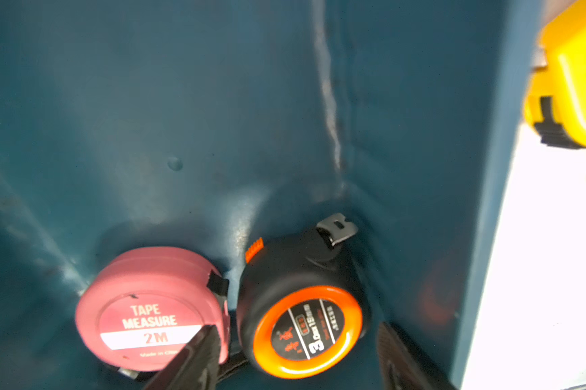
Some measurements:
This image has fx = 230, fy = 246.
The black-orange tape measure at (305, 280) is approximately 5 centimetres in width.
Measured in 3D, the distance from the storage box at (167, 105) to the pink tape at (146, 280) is 6 centimetres.
